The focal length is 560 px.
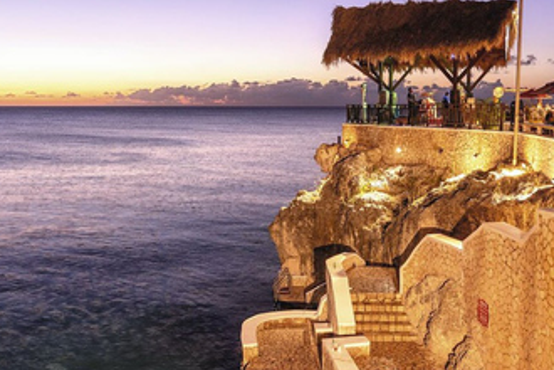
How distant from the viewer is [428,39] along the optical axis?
74.6ft

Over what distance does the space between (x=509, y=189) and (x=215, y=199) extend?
29398 mm

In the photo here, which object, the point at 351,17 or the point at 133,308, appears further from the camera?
the point at 351,17

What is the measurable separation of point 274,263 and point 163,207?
50.3 ft

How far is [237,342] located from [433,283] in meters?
7.46

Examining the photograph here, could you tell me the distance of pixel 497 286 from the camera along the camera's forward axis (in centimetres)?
1076

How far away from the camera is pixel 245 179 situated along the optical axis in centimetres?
5384

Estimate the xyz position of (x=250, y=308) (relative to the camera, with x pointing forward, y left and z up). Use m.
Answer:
(20.89, 0.94, -4.43)

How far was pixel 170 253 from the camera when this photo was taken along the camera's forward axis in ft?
93.2

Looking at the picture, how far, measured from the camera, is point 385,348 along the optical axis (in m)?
13.0

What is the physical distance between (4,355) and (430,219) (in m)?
13.1

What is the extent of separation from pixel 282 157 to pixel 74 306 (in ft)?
178

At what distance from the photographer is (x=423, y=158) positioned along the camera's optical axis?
22129mm

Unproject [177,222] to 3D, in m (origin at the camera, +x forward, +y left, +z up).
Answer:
(35.09, 6.14, -2.24)

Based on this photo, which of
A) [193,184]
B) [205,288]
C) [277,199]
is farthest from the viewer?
[193,184]

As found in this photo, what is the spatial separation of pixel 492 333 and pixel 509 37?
14837 millimetres

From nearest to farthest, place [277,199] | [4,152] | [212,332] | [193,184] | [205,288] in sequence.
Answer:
[212,332] < [205,288] < [277,199] < [193,184] < [4,152]

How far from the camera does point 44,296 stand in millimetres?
22275

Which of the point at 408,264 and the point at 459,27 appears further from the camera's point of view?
the point at 459,27

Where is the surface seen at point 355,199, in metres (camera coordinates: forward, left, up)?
(20.69, -2.86, -0.48)

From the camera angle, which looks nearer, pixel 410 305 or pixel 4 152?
pixel 410 305

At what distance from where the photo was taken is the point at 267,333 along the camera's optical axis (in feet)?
46.0

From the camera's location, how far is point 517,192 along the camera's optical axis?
51.0 feet
